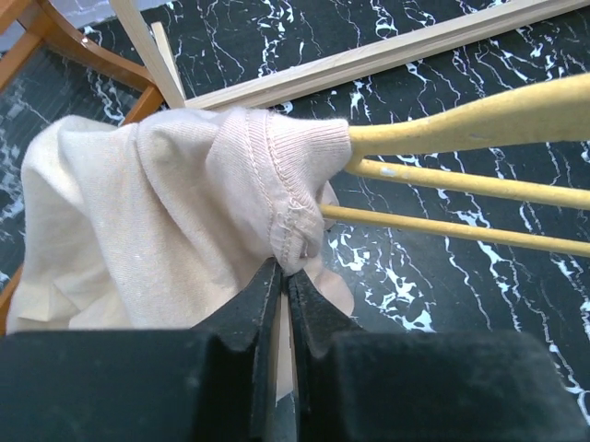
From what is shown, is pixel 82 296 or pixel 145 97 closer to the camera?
pixel 82 296

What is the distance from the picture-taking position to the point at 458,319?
345 mm

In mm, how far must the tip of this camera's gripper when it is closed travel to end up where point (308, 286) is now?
40

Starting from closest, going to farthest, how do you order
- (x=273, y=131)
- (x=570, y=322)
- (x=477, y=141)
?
(x=477, y=141) → (x=273, y=131) → (x=570, y=322)

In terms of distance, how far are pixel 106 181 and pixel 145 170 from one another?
21 mm

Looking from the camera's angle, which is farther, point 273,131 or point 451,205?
point 451,205

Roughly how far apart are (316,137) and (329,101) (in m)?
0.32

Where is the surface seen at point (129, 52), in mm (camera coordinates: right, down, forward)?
(-192, -206, 433)

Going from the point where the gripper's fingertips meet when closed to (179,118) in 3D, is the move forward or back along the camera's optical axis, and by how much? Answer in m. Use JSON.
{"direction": "back", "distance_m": 0.018}

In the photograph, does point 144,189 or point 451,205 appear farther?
point 451,205

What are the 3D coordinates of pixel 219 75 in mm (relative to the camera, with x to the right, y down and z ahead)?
(-80, -173, 421)

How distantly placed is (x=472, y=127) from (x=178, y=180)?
0.335ft

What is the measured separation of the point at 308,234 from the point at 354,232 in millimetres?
253

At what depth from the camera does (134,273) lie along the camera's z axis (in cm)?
15.0

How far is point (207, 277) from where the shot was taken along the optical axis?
0.16 metres

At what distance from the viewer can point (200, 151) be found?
130 millimetres

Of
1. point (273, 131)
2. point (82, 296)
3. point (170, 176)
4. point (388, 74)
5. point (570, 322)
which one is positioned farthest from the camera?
point (388, 74)

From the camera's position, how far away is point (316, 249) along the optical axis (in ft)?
0.43

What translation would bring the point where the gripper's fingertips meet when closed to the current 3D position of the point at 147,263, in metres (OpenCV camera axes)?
(-0.057, -0.002, 0.001)

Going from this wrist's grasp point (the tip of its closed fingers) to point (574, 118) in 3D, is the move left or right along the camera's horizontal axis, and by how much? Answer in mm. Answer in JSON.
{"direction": "right", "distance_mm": 63}

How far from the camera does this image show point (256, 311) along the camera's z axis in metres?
0.09

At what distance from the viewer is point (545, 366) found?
1.27 inches

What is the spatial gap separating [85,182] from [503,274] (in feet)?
1.21

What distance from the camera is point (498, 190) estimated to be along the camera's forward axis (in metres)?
0.12

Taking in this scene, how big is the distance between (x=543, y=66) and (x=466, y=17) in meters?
0.11

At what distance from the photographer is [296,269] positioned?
13.0 centimetres

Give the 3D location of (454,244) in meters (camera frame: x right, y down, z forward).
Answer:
(0.168, 0.021, 0.364)
